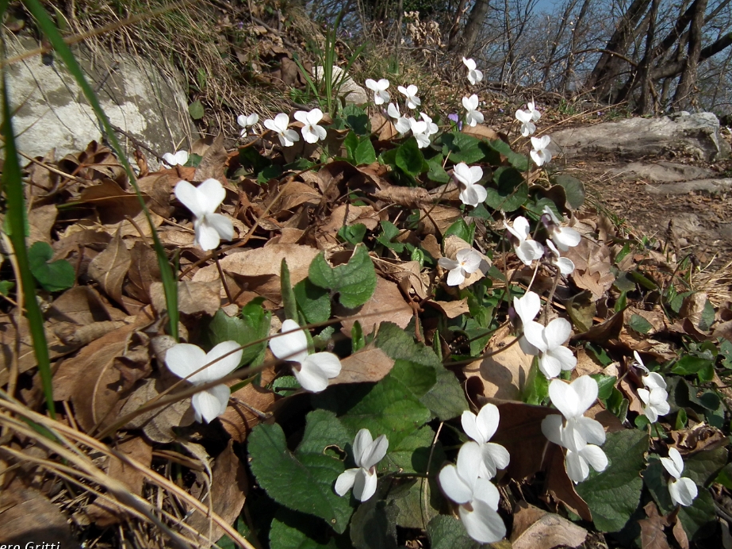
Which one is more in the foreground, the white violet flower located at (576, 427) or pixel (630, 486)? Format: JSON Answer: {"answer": "white violet flower located at (576, 427)"}
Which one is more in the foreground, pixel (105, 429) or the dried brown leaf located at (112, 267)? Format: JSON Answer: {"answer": "pixel (105, 429)"}
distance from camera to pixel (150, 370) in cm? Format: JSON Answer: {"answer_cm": 15.7}
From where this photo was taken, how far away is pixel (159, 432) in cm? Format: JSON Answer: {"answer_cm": 14.9}
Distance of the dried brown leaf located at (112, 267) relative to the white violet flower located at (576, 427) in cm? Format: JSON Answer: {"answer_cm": 14.5}
